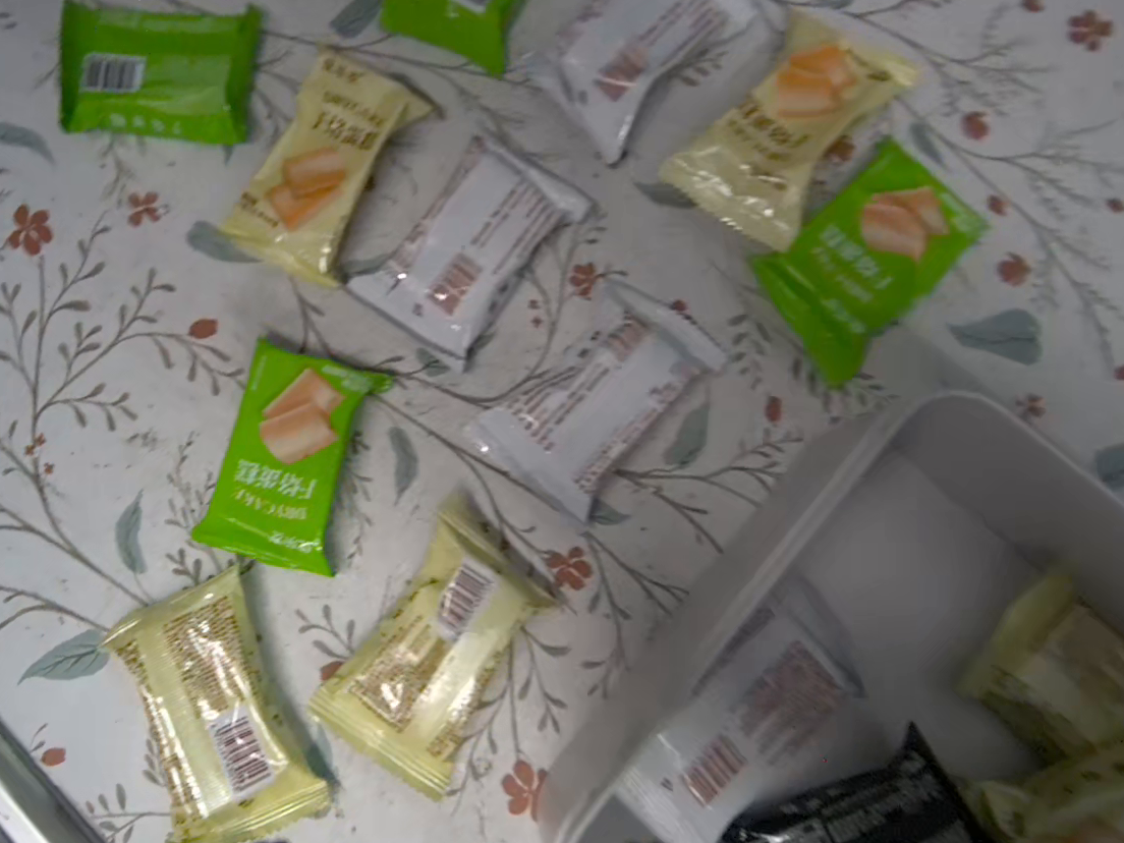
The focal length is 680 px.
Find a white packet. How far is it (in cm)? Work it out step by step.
Position in the image: (443, 283)
Edge pixels: (403, 326), (534, 165)
Size in pixels = √((534 - 403)² + (326 - 165)²) = 208 px
True size ≈ 7.7 cm
Distance = focal length × true size / size in pixels = 680 × 7.7 / 208 = 25.2 cm
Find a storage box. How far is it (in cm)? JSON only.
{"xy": [924, 512], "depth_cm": 24.8}
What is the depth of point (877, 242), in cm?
25.2
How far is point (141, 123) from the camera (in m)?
0.279
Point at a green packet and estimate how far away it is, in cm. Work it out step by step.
Position in the image: (870, 258)
Edge pixels: (794, 328), (933, 175)
Size in pixels = √((933 - 794)² + (328 - 175)²) = 207 px
True size ≈ 7.7 cm
Distance = focal length × true size / size in pixels = 680 × 7.7 / 207 = 25.3 cm
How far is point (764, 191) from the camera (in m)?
0.252
